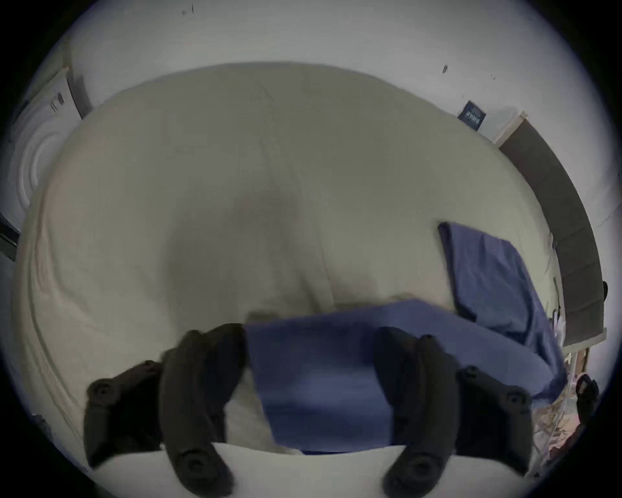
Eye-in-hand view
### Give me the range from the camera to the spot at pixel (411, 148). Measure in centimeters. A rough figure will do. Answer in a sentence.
From the look of it, the spot at pixel (411, 148) is 21 cm from the camera.

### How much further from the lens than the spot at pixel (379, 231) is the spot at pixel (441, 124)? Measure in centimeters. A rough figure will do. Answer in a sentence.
The distance from the camera to the spot at pixel (441, 124) minus the distance to the spot at pixel (379, 231) comes out to 20 cm.

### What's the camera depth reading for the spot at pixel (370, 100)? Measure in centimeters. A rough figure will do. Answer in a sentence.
Along the camera's viewing axis, the spot at pixel (370, 100) is 28 cm out.

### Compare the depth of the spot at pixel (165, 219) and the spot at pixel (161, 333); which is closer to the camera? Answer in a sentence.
From the camera's viewpoint, the closer of the spot at pixel (165, 219) and the spot at pixel (161, 333) is the spot at pixel (161, 333).

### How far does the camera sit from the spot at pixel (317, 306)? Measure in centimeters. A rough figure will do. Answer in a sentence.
From the lens, the spot at pixel (317, 306) is about 11 cm away.

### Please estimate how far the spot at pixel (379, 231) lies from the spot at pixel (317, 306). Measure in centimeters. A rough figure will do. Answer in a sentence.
A straight line from the spot at pixel (379, 231) to the spot at pixel (317, 306) would be 8 cm long.

